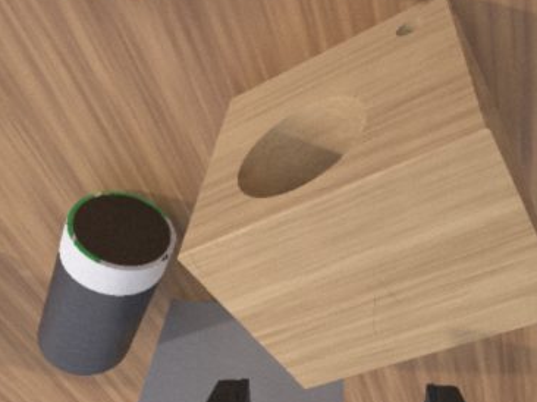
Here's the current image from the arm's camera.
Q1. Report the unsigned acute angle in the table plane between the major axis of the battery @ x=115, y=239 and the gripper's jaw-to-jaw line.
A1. 64°

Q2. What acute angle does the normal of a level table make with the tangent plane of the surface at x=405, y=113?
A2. 0°

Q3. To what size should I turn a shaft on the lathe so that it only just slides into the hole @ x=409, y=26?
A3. 0.7cm

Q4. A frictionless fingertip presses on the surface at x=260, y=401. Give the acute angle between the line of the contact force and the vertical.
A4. 90°

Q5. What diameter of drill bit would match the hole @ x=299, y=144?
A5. 3.3cm

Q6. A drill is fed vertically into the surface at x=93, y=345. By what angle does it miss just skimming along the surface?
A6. 75°

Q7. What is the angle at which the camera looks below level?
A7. 50°

